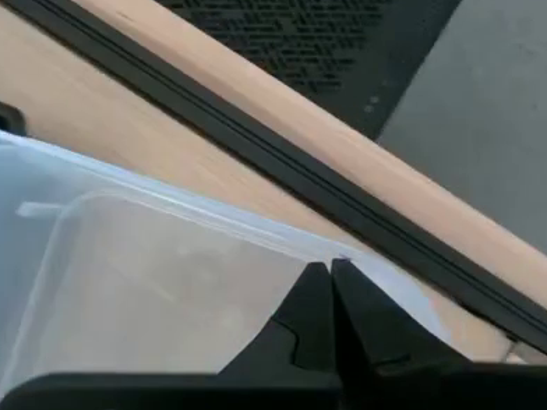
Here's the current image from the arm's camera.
1. which one is more distant the surface at (311, 36) or the surface at (512, 159)
the surface at (512, 159)
2. Give me the direct distance from the surface at (350, 69) to the surface at (311, 36).
approx. 58 mm
3. Distance from the surface at (109, 106) to the surface at (253, 38)?
approx. 340 mm
4. Q: distance between the surface at (244, 268) and the surface at (512, 159)?
approx. 1039 mm
5. In this picture, how far from the camera is the surface at (253, 38)?
approx. 516 mm
6. In this photo, does the surface at (244, 268) lie less than 120 mm from the point the shot was taken from?
no
7. What's the camera's distance to the surface at (350, 69)?
approx. 510 mm
8. I need to know: is the surface at (109, 106) nearer the camera than the surface at (422, 57) is?
yes
